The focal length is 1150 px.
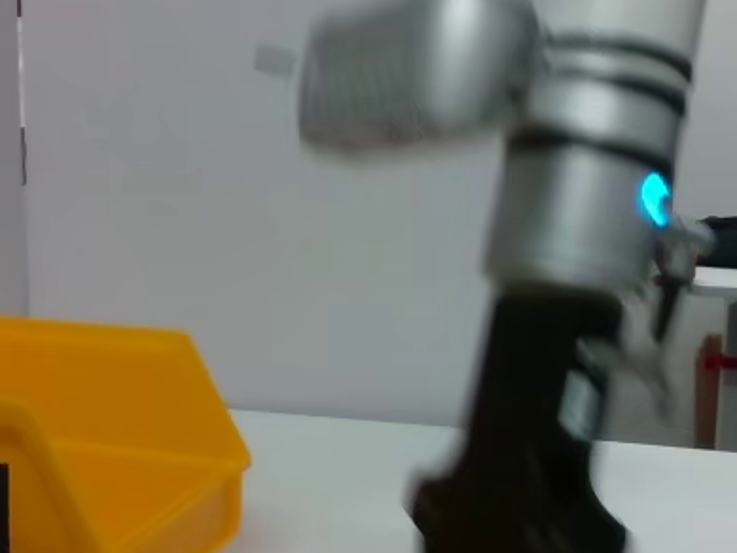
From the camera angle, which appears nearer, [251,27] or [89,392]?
[89,392]

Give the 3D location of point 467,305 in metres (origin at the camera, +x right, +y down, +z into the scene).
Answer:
(0.072, 0.022, 0.846)

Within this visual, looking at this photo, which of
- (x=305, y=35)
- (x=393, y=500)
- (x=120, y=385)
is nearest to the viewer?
(x=120, y=385)

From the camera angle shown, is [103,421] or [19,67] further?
[19,67]

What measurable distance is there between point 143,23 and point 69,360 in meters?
0.367

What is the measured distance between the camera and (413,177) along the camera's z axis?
0.838 meters

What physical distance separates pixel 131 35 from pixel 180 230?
0.492 feet

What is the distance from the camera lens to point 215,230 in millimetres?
872

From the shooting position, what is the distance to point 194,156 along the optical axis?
86.5 centimetres

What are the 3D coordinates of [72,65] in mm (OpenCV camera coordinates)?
(-223, -160, 867)

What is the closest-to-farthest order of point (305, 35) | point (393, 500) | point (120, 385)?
1. point (120, 385)
2. point (393, 500)
3. point (305, 35)

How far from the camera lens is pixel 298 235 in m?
0.861

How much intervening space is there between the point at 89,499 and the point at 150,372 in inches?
2.71

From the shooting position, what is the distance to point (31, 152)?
0.885 m

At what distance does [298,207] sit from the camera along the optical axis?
857 millimetres

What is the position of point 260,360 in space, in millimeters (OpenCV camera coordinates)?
(-83, 65, 882)

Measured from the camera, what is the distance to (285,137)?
849mm

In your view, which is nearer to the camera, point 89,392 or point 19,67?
point 89,392

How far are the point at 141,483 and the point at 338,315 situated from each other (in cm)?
33.0

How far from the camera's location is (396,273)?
2.795 feet

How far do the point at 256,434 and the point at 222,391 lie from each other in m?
0.099

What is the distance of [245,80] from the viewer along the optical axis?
847 millimetres

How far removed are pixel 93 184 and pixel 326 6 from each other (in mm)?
226
